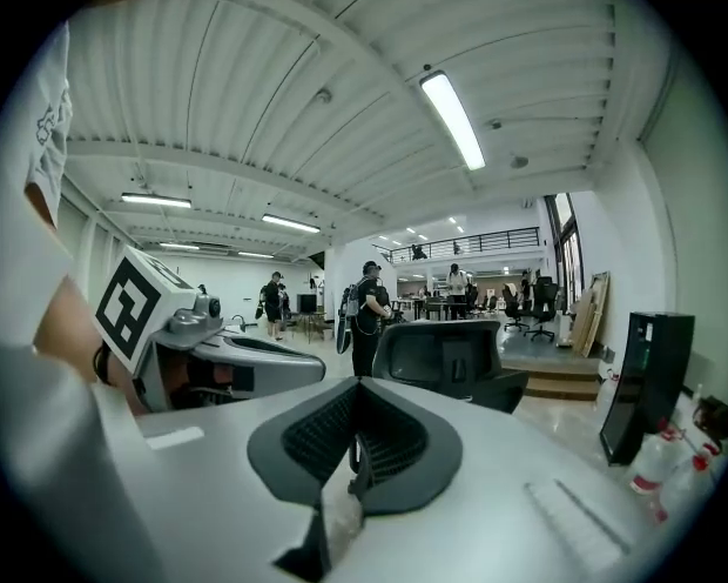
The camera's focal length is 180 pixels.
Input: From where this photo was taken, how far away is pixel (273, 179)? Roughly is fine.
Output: 84 inches.
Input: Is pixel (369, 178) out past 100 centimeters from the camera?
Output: Yes.
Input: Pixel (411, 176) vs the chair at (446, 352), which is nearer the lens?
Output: The chair at (446, 352).
